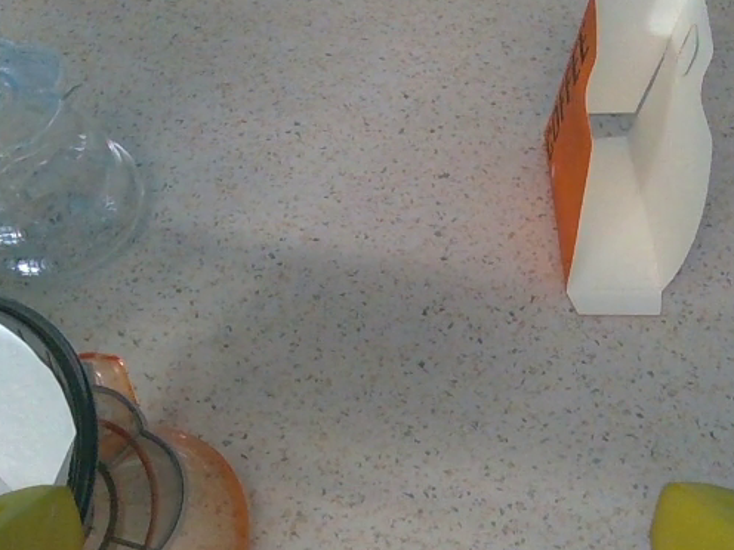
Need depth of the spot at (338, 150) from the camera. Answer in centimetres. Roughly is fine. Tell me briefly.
About 39 centimetres.
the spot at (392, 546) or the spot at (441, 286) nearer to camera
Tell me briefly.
That's the spot at (392, 546).
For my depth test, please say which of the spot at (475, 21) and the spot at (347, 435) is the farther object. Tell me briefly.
I think the spot at (475, 21).
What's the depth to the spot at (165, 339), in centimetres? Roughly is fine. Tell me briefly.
Around 33 centimetres.
